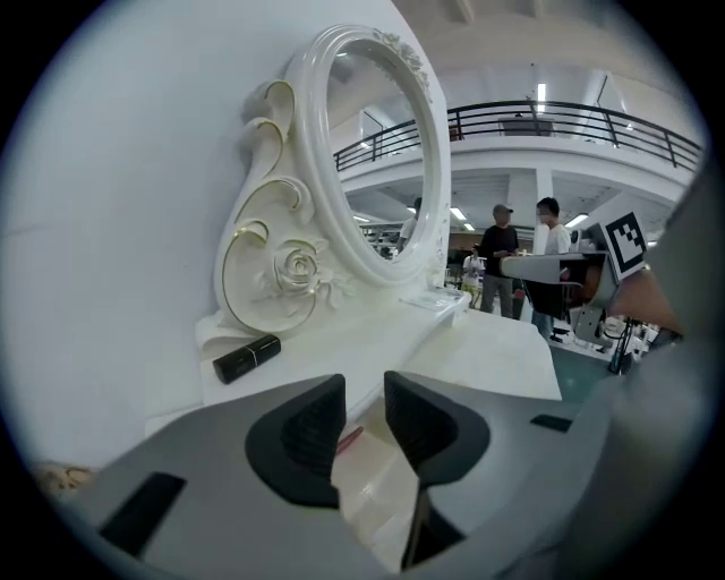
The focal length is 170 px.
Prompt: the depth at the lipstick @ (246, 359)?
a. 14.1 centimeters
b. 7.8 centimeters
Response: a

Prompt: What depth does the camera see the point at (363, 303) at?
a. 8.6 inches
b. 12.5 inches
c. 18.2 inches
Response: b

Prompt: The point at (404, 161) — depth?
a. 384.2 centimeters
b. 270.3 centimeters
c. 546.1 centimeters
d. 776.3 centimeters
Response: b

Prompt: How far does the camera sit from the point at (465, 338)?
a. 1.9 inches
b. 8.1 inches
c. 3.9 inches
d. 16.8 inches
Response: d

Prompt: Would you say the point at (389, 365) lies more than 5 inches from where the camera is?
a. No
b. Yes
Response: b

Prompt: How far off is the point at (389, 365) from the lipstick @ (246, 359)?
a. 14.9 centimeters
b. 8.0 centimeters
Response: a

